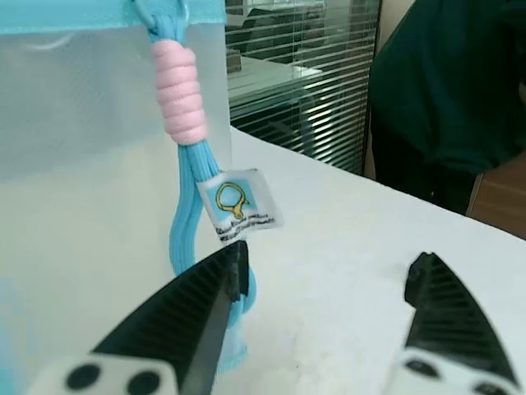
- Is the small paper tag less than 40 mm in width?
- Yes
- To get to the pink bead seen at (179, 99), does the small paper tag need to travel up or down in the frame?
- Up
- what sideways direction should the pink bead move in to be centred in the image horizontally?
- Right
- Is the pink bead too wide for fingers limited to a 28 mm opening?
- No
